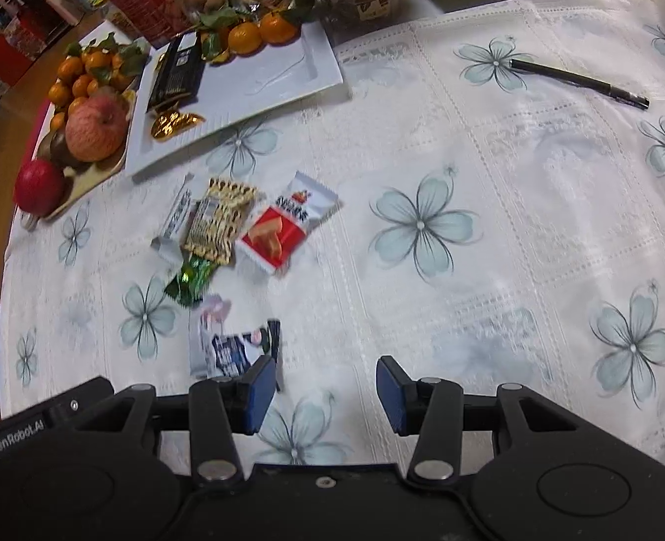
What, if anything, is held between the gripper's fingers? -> The gripper isn't holding anything.
What's the depth of the black pen near x=577, y=83 in this frame? -> 0.252 m
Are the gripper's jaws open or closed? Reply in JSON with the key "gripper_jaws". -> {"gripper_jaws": "open"}
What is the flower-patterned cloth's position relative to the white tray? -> The flower-patterned cloth is under the white tray.
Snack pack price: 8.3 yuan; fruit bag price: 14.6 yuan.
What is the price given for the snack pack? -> 8.3 yuan
How do the spot at x=195, y=302 and the spot at x=374, y=350 compare, which is closer to the camera? -> The spot at x=374, y=350
